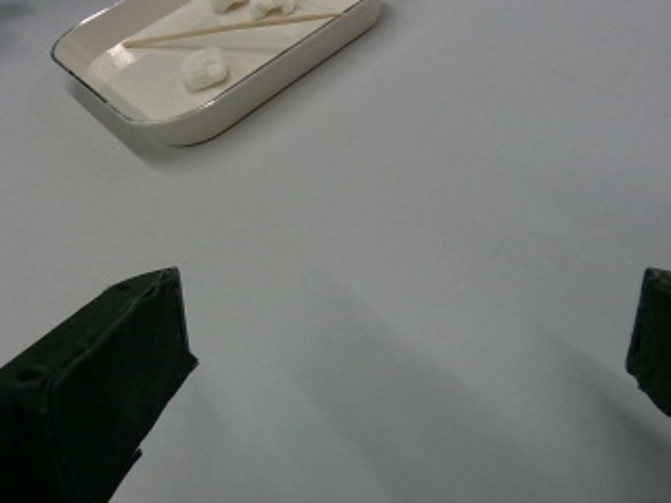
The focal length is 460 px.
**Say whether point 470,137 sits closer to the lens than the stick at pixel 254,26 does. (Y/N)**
Y

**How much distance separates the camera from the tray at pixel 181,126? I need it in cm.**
18.9

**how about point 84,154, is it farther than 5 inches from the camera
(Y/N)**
Y

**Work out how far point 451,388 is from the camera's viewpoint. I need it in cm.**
11.2

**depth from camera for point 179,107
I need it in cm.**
22.1

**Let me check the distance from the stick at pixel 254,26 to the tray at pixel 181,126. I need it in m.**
0.099

